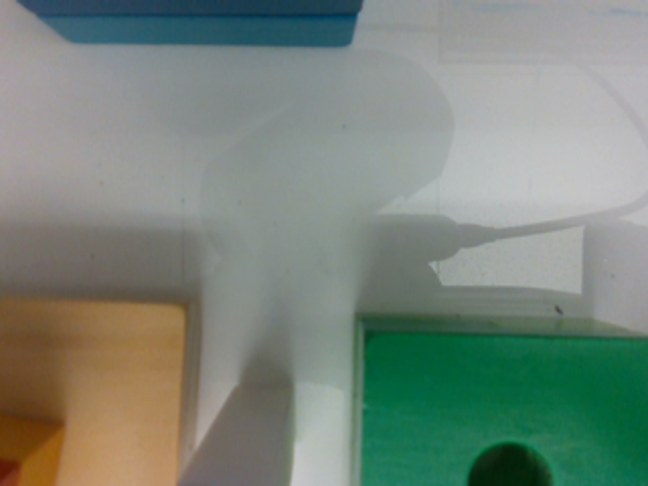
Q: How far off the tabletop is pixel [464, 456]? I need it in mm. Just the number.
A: 29
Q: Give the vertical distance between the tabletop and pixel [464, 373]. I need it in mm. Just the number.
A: 29
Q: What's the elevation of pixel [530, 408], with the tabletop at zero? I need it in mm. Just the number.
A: 29
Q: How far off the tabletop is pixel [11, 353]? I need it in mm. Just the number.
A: 19
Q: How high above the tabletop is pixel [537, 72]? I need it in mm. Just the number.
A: 0
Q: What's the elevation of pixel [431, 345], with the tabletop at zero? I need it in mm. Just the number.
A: 29
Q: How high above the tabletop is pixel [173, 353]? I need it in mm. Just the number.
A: 18
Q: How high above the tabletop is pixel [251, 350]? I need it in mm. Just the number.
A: 0
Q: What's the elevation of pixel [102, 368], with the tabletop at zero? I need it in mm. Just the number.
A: 19
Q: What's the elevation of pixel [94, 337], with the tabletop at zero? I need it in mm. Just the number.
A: 18
